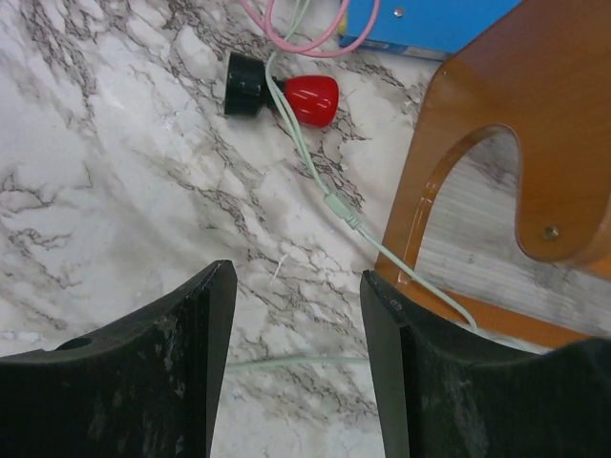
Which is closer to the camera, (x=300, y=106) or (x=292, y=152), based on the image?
(x=300, y=106)

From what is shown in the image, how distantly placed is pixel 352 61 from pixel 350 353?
0.747 feet

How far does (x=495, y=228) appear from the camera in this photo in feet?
1.04

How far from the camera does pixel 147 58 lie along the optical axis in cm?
25.8

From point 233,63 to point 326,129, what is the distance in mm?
84

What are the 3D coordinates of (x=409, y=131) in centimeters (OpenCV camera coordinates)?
(8.1, -8.1, 30.1)

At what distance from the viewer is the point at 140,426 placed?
0.07 meters

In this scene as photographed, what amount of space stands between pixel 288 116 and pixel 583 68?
17.0 centimetres

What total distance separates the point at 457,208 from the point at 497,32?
0.13 meters

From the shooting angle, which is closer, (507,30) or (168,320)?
(168,320)

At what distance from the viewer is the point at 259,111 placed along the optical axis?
0.25 m

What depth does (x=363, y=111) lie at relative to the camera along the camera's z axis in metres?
0.29

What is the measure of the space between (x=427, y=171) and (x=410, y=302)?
0.575 ft

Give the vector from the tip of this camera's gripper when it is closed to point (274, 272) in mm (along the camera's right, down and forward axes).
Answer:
(-19, 11, 128)

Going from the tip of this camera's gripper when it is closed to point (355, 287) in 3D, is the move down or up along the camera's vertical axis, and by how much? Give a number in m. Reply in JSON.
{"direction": "down", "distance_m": 0.024}

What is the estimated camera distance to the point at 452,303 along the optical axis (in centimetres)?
27.7

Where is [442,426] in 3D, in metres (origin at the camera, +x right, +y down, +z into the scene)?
(0.022, 0.033, 0.062)

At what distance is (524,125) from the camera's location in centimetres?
17.9

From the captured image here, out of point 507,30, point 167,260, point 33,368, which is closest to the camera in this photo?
point 33,368

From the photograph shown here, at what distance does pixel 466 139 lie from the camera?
0.750ft

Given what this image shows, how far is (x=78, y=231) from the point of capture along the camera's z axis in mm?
249

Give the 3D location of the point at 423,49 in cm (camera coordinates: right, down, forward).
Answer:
(8.8, -13.9, 28.3)

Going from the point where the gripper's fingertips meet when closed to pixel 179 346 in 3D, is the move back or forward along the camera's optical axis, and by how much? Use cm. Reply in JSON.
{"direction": "back", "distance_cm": 5.7}

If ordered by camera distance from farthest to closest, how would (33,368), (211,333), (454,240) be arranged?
(454,240), (211,333), (33,368)

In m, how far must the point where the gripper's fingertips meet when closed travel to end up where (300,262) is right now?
0.13

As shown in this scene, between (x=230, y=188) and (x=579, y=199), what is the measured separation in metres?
0.21
